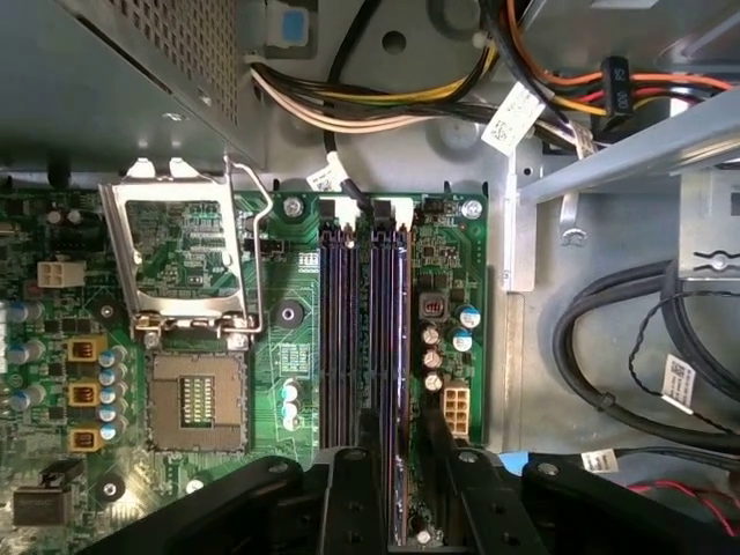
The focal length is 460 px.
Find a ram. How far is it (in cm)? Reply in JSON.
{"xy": [400, 347], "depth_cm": 17.2}
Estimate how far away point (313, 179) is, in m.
0.191
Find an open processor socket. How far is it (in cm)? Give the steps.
Position in the image: (195, 398)
Edges: (197, 355), (197, 450)
Span in the image = 450 − 355 = 95 px
Physical span ≈ 4.0 cm
Distance = focal length × physical span ÷ span in the image = 460 × 4.0 ÷ 95 = 19.4 cm
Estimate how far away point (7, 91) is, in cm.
10.0
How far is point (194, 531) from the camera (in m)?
0.080
